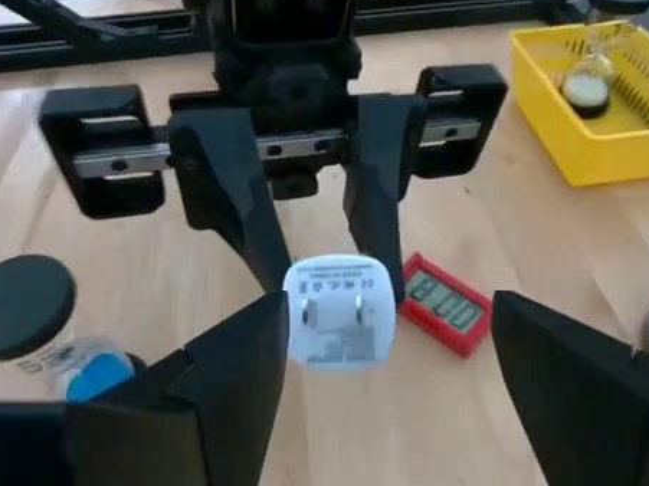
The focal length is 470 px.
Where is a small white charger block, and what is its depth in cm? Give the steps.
Position in the image: (337, 286)
Opposite edges: (340, 255), (340, 368)
Size in pixels = 368 - 255 = 113 px
Real size: about 2.9 cm
Depth = focal length * real size / size in pixels = 470 * 2.9 / 113 = 12.1 cm
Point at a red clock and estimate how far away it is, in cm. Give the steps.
Position in the image: (449, 311)
Opposite edges: (425, 330), (458, 281)
Size in pixels = sqrt((458 - 425)^2 + (330 - 281)^2) = 59 px
Real size: about 3.5 cm
Depth = focal length * real size / size in pixels = 470 * 3.5 / 59 = 27.9 cm
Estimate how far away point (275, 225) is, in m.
0.155
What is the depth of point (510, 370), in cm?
9.5
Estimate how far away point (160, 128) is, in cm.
18.2
